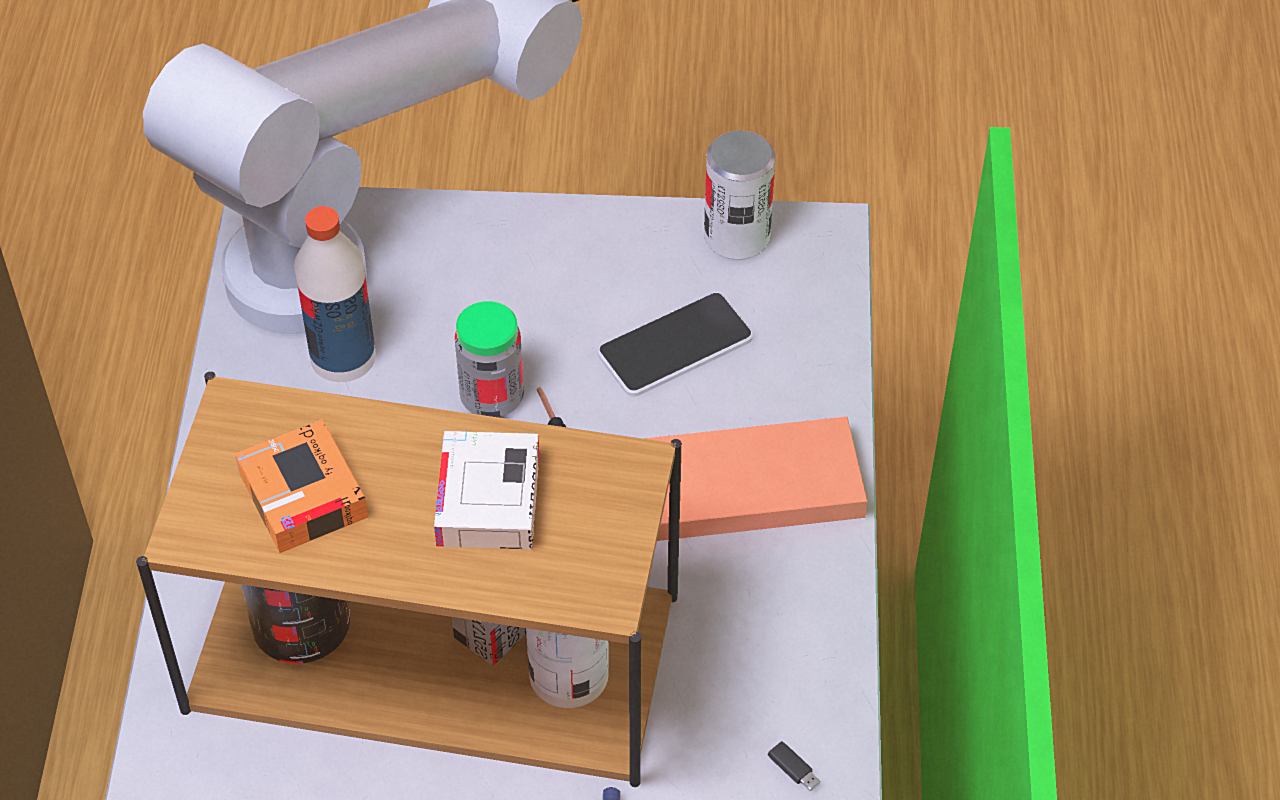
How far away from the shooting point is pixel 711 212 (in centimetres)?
234.4

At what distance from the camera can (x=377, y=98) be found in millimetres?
2210

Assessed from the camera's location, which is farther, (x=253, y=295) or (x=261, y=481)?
(x=253, y=295)

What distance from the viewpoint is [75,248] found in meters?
3.29

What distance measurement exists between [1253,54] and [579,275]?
5.077ft

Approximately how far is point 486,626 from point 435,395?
31.8cm

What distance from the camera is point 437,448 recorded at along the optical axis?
6.411ft

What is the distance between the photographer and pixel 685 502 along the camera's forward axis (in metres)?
2.17

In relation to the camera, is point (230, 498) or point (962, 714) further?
point (962, 714)

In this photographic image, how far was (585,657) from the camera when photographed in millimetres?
2001

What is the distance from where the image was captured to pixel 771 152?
2.30 meters

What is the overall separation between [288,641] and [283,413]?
0.683 ft

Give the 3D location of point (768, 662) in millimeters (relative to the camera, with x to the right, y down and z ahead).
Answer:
(112, 229, 2101)

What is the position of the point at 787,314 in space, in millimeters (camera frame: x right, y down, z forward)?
(143, -83, 2340)

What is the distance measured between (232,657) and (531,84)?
0.64 meters

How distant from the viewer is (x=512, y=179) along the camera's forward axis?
11.058ft

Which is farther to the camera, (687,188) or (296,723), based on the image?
(687,188)
